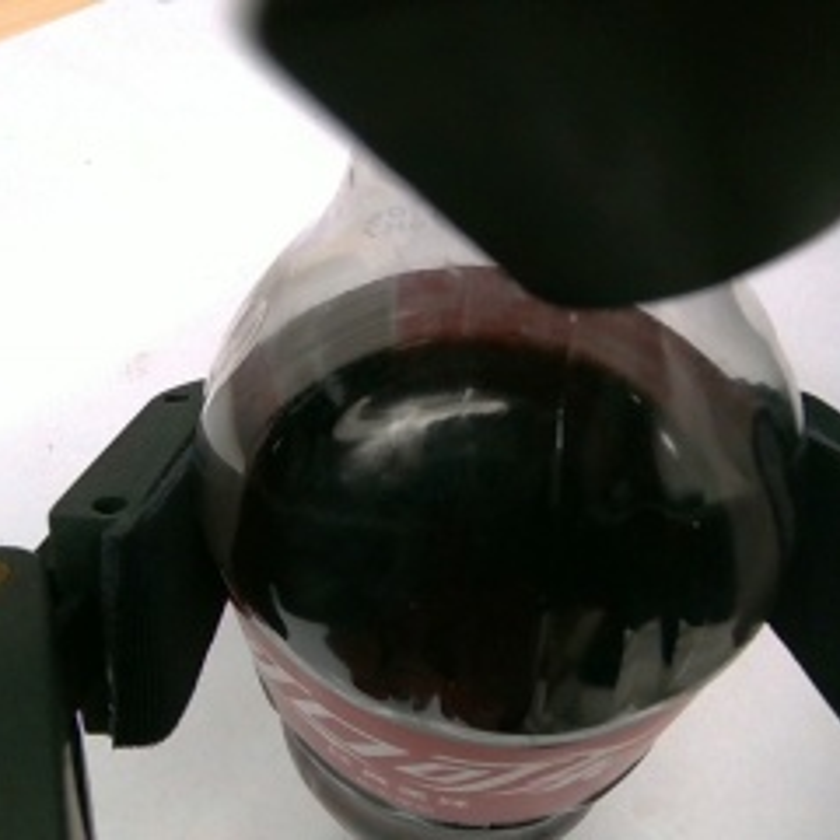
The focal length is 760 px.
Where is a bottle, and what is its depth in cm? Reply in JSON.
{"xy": [491, 460], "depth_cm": 6.9}
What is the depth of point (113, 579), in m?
0.07
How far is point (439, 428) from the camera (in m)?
0.07
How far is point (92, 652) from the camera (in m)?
0.08
